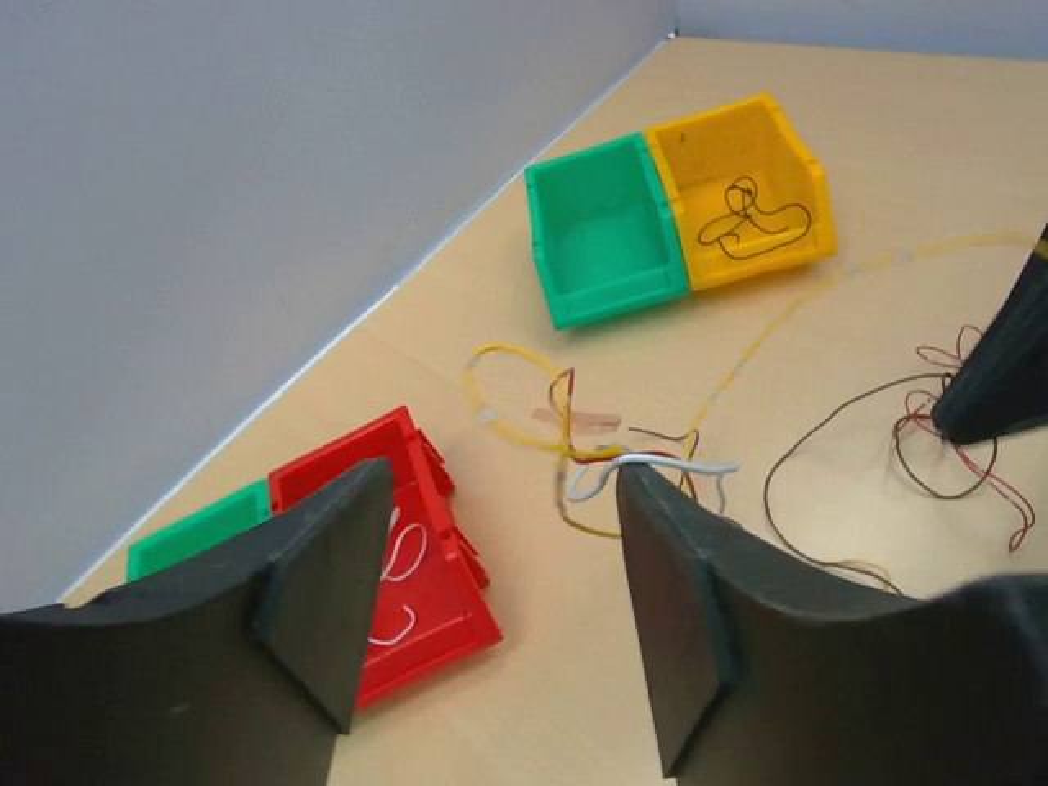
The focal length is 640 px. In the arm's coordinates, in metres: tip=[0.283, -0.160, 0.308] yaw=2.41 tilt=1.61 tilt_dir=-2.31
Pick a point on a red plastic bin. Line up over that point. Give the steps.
Red plastic bin: pixel (452, 629)
Going straight down, the gripper lands at: (683, 757)
Error right in the image ≈ -0.127 m
Error up in the image ≈ 0.073 m
Image right, in the arm's axes = (cos(yaw), sin(yaw)) = (cos(2.41), sin(2.41)) = (-0.744, 0.668)
Image up, in the arm's axes = (-sin(yaw), cos(yaw)) = (-0.668, -0.744)
Move = error right × image right + error up × image up = -0.127 × (-0.744, 0.668) + 0.073 × (-0.668, -0.744) = (0.046, -0.139) m
New position = tip + move = (0.283, -0.160) + (0.046, -0.139) = (0.329, -0.299) m
Distance to move = √(0.046² + (-0.139)²) = 0.146 m
Lined up already (within 0.02 m)? 0.146 ≥ 0.02, so no
